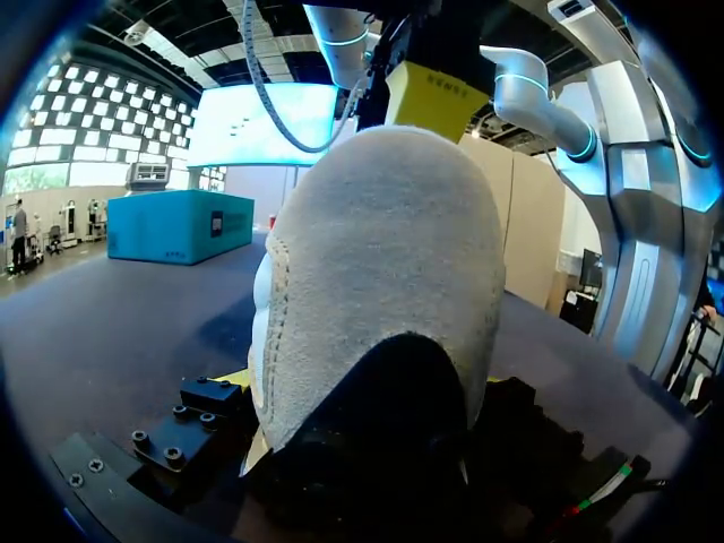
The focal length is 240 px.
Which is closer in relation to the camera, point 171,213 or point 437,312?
point 437,312

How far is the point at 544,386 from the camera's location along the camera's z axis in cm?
13.6

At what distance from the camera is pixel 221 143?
1.246 meters

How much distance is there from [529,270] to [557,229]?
0.640 m

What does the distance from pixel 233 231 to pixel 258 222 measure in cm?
199.8

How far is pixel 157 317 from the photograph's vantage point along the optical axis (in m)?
0.171

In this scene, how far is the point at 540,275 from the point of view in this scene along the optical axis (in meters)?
2.216

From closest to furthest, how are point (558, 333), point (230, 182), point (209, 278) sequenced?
point (558, 333) < point (209, 278) < point (230, 182)

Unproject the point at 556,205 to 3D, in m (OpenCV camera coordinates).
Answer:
(2.264, -0.829, 1.979)

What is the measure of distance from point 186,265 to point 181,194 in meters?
0.133

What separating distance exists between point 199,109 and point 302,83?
0.781 m

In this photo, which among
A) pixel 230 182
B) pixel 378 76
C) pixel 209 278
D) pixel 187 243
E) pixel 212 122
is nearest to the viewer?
pixel 378 76

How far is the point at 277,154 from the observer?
4.443 feet

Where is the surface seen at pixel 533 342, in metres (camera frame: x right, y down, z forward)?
(0.199, 0.075, 0.215)

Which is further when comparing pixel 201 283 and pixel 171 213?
pixel 171 213

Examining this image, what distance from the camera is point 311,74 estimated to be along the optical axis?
387.8 centimetres

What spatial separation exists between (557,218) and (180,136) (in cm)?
563.0

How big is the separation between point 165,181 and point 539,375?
11.962 feet

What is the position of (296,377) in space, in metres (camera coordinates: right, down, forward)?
(-0.016, 0.025, 0.054)

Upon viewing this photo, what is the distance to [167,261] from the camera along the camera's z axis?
0.353 m

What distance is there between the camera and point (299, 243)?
0.191 feet

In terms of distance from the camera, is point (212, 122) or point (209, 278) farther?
point (212, 122)

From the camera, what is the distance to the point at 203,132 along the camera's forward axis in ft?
3.881
